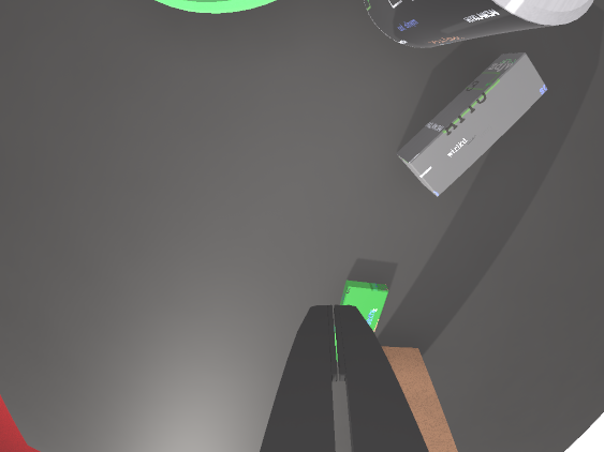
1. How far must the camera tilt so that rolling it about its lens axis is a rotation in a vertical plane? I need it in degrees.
67°.
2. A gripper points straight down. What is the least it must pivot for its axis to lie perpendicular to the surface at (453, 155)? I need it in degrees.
0°.
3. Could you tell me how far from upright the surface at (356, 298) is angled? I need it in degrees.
90°.
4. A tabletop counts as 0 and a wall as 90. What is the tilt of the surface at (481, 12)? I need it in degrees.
90°.
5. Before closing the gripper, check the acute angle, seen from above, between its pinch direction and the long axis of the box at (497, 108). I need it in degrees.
45°.
